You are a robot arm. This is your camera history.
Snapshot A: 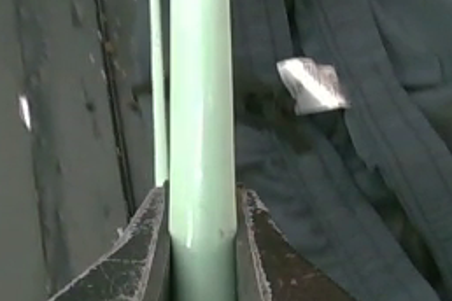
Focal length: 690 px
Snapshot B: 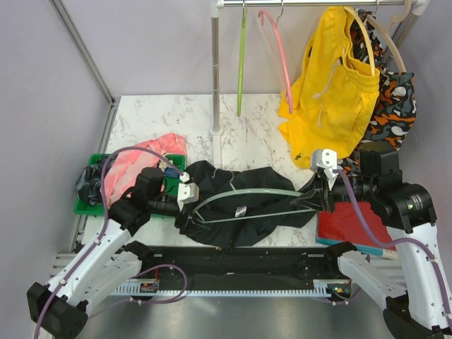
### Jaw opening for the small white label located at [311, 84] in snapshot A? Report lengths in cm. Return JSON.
{"result_cm": 3.4}

